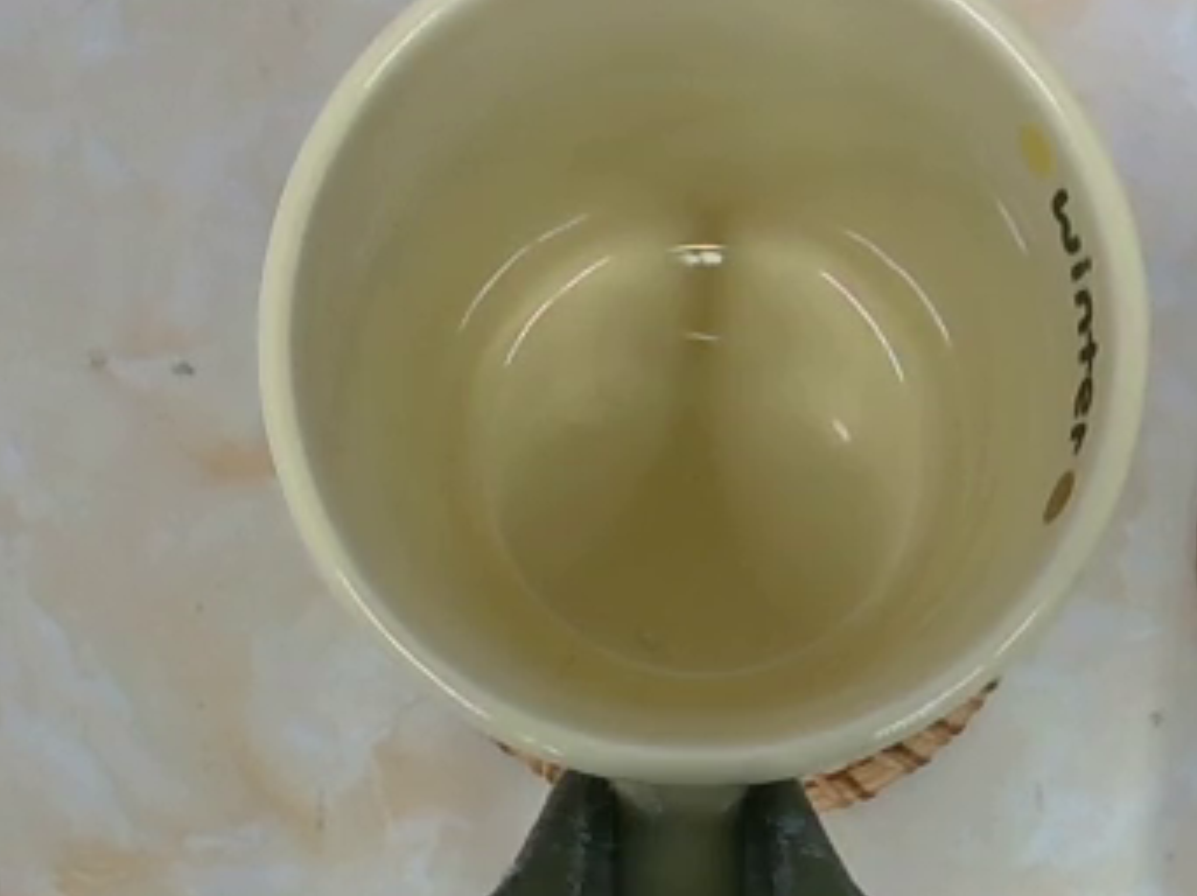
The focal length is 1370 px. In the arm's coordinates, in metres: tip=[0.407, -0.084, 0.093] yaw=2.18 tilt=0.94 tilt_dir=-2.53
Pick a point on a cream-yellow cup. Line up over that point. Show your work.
Cream-yellow cup: pixel (708, 292)
Spot straight below the gripper: (691, 811)
Offset right in the image ≈ 0.002 m
Offset up in the image ≈ 0.061 m
Image right, in the arm's axes = (cos(yaw), sin(yaw)) = (cos(2.18), sin(2.18)) = (-0.572, 0.820)
Image up, in the arm's axes = (-sin(yaw), cos(yaw)) = (-0.820, -0.572)
Move = offset right · image right + offset up · image up = 0.002 · (-0.572, 0.820) + 0.061 · (-0.820, -0.572) = (-0.051, -0.033) m
Target = tip + move = (0.407, -0.084) + (-0.051, -0.033) = (0.356, -0.117) m
Length of the move = √((-0.051)² + (-0.033)²) = 0.061 m
Already lined up (within 0.02 m)? 0.061 ≥ 0.02, so no
